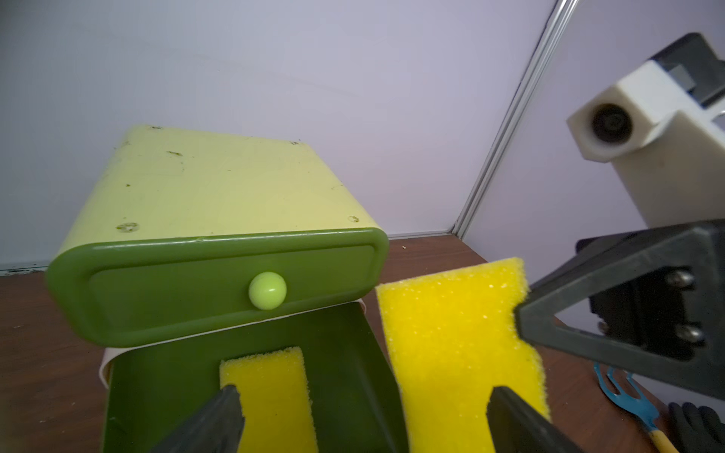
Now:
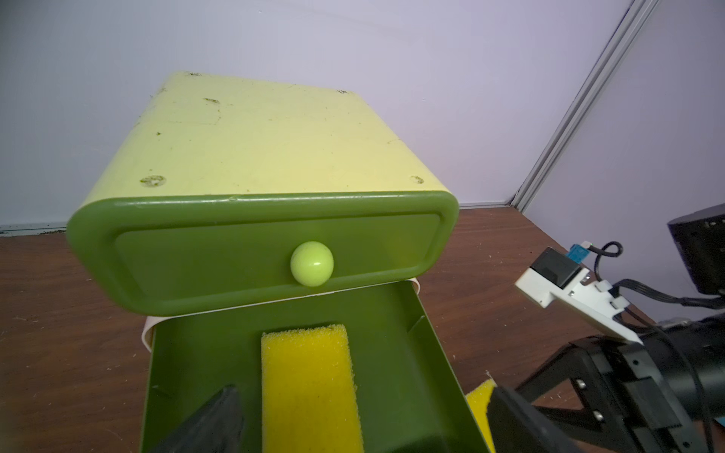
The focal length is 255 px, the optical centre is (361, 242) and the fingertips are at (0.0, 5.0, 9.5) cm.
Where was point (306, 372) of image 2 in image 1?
[264, 393]
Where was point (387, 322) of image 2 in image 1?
[338, 342]
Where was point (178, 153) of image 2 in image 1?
[148, 203]
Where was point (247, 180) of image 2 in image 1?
[210, 224]
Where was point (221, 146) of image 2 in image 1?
[186, 195]
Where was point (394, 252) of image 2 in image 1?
[338, 278]
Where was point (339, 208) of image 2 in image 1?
[289, 243]
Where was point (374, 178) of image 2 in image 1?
[318, 219]
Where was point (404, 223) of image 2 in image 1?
[344, 254]
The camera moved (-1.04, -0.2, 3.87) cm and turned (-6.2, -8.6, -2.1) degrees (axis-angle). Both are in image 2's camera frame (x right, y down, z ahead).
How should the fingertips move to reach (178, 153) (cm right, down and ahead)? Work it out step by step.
In image 1: (148, 203)
Lens distortion: small
Corrected for the turn = (148, 203) rotated by (6.2, 8.6, 2.1) degrees = (204, 173)
Parallax in x = 204 − 178 = 26 px
Pixels from centre = 204 − 361 = -157 px
Depth = (focal length × move right − pixels from centre × move ahead) ÷ parallax = (255 × (-1.04) − (-157) × 3.87) ÷ 26 = (-265.2 − (-607.59)) ÷ 26 = 342.39 ÷ 26 = 13.2 cm
Right of the camera ≈ -9.6 cm
Down from the camera ≈ -4.4 cm
From the fingertips = (right, down, depth) − fingertips = (-9.6, -4.4, 13.2) − (0.0, 5.0, 9.5) = (-9.6, -9.4, 3.7) cm
If I closed now, would that point be between the fingertips? no
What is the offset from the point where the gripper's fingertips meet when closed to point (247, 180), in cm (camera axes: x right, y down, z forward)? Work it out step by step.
In image 1: (210, 224)
Lens distortion: small, but non-square pixels can throw off triangulation
Estimated depth ≈ 13.0 cm
Right of the camera ≈ -5.9 cm
Down from the camera ≈ -3.0 cm
From the fingertips = (right, down, depth) − fingertips = (-5.9, -3.0, 13.0) − (0.0, 5.0, 9.5) = (-5.9, -8.0, 3.5) cm
If I closed now, would that point be between the fingertips? no
